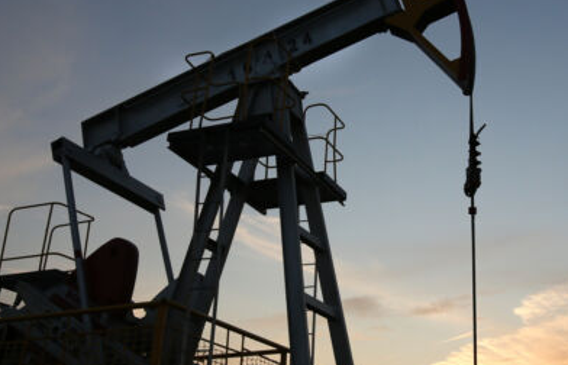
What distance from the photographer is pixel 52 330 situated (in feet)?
27.4

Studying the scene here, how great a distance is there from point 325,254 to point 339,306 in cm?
76

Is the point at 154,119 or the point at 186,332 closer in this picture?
the point at 186,332

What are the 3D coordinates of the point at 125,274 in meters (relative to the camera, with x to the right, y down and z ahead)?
(-2.04, 1.22, 9.31)

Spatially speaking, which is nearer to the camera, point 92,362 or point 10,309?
point 92,362

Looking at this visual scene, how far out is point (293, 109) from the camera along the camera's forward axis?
30.9ft

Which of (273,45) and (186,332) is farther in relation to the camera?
(273,45)

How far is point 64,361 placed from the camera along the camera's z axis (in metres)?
7.42

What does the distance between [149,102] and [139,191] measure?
4.49 feet

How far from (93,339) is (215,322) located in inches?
61.9

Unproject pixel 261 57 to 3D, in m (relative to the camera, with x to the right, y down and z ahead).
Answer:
(-0.29, -1.80, 10.00)

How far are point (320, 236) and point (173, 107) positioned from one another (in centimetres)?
310

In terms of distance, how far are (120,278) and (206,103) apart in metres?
2.59

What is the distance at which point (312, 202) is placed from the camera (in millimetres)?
9461

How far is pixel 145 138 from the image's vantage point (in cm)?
1079

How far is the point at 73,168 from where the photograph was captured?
10.3m

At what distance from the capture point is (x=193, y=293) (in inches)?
344

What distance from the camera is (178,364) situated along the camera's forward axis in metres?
6.97

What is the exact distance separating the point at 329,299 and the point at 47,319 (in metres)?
3.33

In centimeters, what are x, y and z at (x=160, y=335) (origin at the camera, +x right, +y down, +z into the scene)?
(-109, 138, 631)

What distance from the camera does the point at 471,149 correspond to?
751 cm
